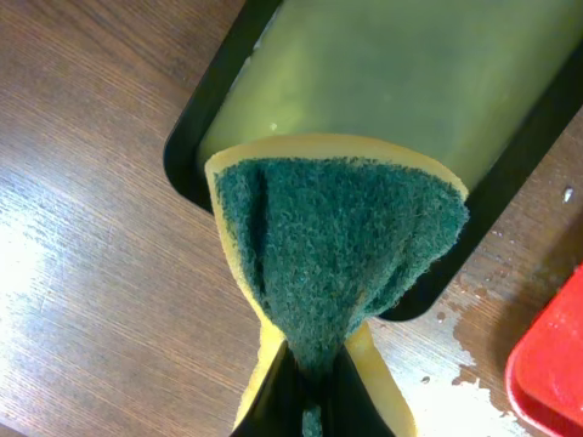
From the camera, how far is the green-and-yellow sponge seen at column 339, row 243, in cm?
7.7
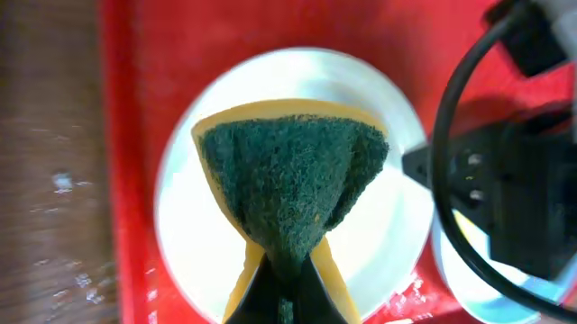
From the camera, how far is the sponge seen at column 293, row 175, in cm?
7.6
